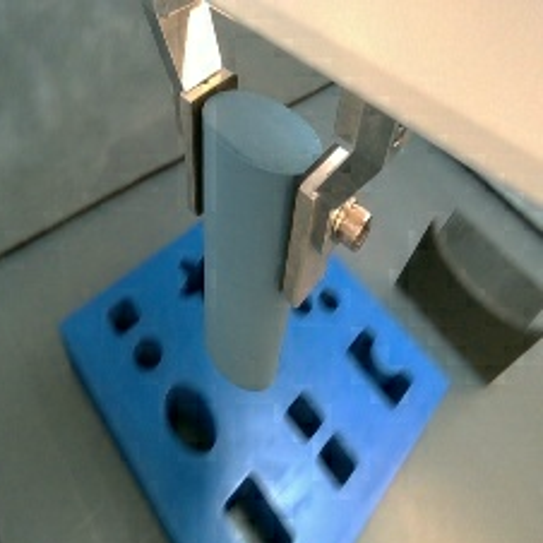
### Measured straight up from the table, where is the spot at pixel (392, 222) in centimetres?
Around 0.0 centimeters.

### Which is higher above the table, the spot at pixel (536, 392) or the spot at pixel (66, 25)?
The spot at pixel (66, 25).

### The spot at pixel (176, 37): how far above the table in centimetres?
Around 24.3 centimeters.

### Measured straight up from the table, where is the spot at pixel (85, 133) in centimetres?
Around 4.5 centimeters.

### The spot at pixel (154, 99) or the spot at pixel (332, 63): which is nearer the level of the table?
The spot at pixel (154, 99).

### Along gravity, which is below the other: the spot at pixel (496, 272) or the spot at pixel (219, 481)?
The spot at pixel (496, 272).

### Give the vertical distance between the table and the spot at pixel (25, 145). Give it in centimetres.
Around 5.2 centimeters.

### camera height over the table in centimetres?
Around 30.4 centimeters.

